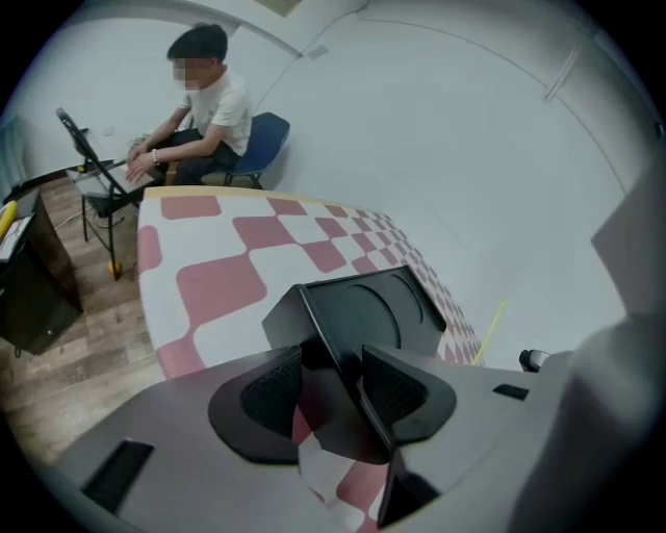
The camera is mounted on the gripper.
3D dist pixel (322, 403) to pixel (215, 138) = 39.6 inches
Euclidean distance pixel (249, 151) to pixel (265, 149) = 5.1 inches
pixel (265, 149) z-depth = 39.3 inches
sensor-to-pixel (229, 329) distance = 5.0 inches
